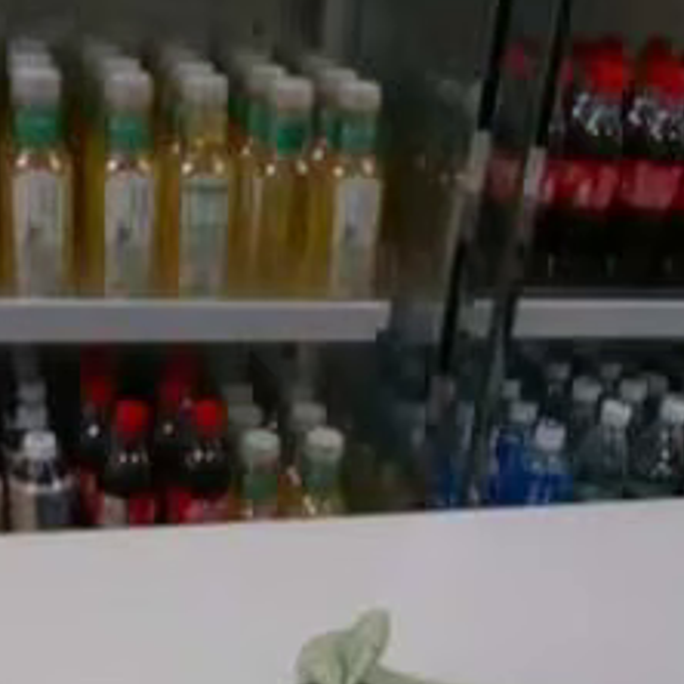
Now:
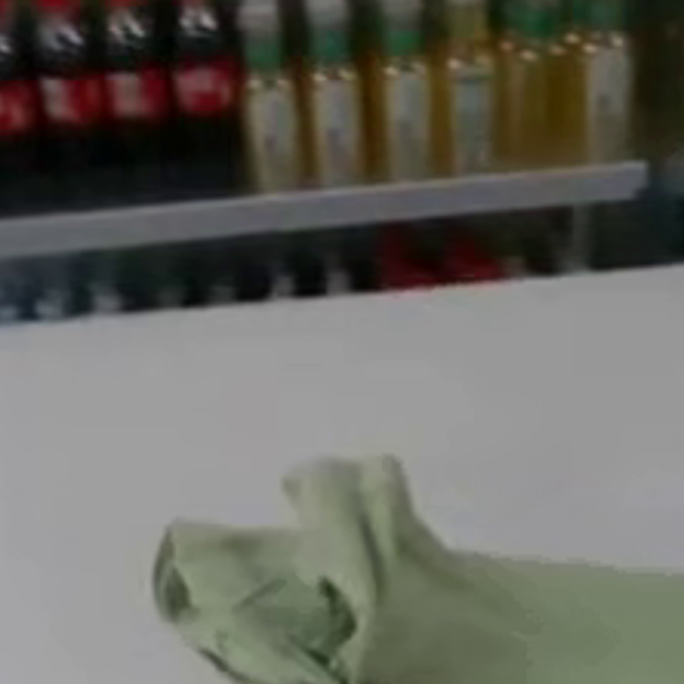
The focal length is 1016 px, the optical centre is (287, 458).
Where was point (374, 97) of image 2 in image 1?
[88, 193]
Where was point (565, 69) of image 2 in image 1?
[310, 190]
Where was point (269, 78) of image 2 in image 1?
out of view
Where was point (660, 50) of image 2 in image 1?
[409, 183]
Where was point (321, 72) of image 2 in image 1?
[24, 155]
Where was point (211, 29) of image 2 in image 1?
out of view
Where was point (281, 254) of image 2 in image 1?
out of view
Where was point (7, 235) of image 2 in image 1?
out of view
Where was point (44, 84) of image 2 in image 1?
out of view
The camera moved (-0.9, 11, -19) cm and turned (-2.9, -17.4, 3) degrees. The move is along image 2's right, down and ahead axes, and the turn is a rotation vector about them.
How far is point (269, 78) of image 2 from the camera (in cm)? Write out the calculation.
Same point in image 1: out of view, so can't triangulate
Estimated depth ~ 107.0 cm
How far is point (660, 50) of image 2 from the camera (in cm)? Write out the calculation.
Same point in image 1: (409, 183)
Lens distortion: small
Corrected for the turn = (409, 183) rotated by (2.9, 17.4, -3) degrees = (731, 85)
Disparity in x = 731 - 660 = 71 px
Pixels from centre = 731 - 287 = 444 px
Depth = (focal length * move right - pixels from centre * move ahead) / disparity = (1016 * (-0.9) - 444 * (-19)) / 71 = (-914.4 - (-8436)) / 71 = 7521.6 / 71 = 105.9 cm
